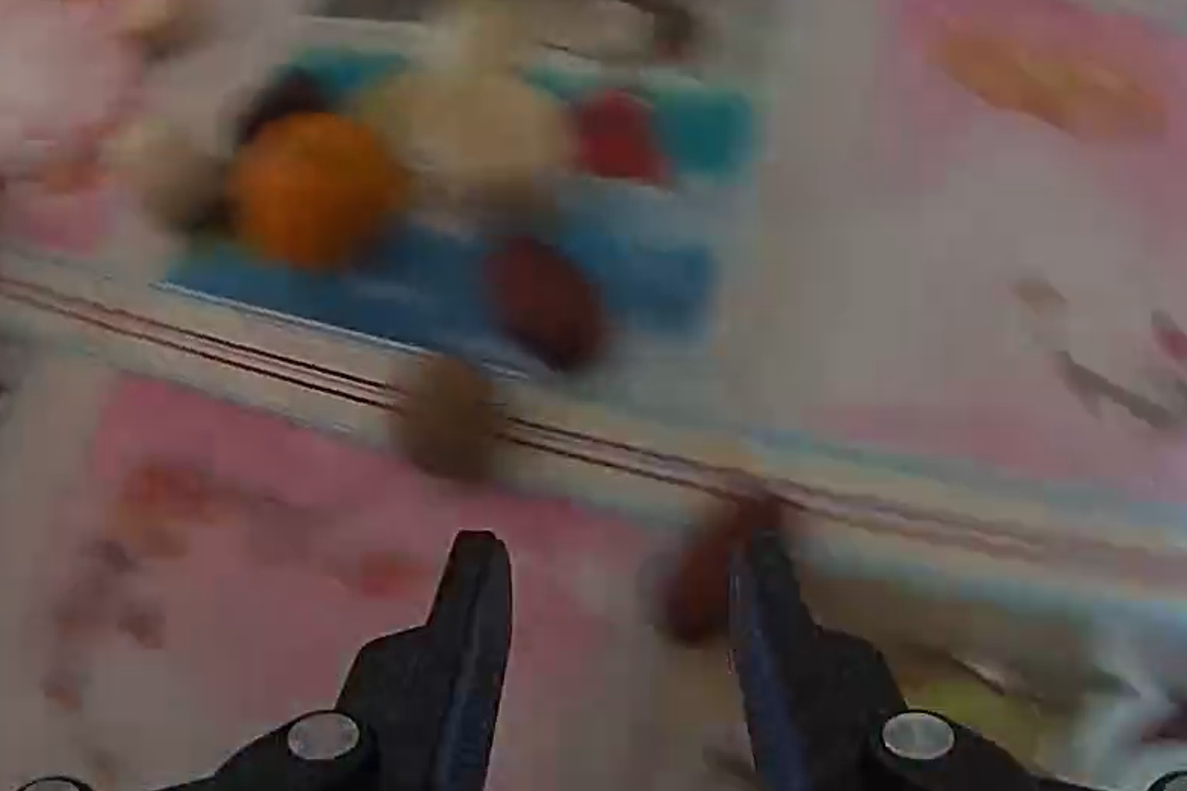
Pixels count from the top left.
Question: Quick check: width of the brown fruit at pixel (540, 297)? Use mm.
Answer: 18 mm.

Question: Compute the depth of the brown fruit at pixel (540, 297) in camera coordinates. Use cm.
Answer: 17.2 cm.

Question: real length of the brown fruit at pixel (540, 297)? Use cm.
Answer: 2.8 cm.

